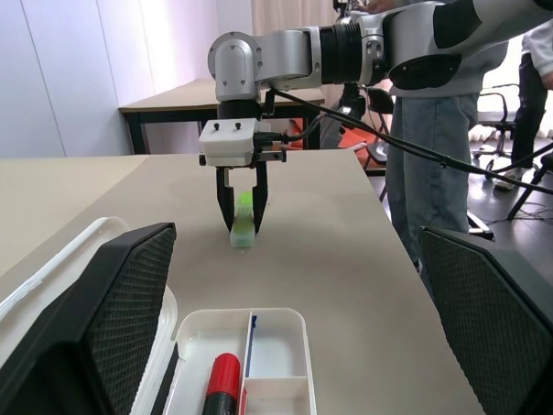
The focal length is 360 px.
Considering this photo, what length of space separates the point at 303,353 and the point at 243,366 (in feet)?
0.13

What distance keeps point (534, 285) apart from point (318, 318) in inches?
8.21

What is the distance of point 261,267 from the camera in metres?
0.33

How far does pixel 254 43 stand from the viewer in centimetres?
34.6

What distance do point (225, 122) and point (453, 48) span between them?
0.21 metres

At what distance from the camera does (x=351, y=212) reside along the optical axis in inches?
17.48

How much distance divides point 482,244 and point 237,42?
32.0 cm

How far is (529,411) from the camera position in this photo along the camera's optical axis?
2.43 inches

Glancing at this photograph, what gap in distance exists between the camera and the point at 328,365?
0.22 metres

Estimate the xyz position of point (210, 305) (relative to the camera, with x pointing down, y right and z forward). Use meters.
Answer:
(0.077, -0.052, 0.282)

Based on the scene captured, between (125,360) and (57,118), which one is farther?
(57,118)

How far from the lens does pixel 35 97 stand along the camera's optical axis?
87.0 cm

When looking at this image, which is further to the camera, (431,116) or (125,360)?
(431,116)

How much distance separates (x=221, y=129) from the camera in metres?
0.34

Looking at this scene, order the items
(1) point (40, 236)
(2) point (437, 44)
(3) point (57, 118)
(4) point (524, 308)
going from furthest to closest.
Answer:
(3) point (57, 118) → (1) point (40, 236) → (2) point (437, 44) → (4) point (524, 308)

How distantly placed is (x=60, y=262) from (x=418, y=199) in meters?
1.03

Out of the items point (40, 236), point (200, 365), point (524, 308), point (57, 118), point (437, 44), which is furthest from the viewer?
point (57, 118)

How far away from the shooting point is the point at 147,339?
3.18 inches

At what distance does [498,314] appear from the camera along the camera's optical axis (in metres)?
0.07

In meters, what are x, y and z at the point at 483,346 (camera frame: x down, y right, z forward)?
(0.028, 0.042, 0.072)

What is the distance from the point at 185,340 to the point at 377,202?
31.3cm

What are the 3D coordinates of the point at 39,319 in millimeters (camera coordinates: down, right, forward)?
(19, -40, 59)
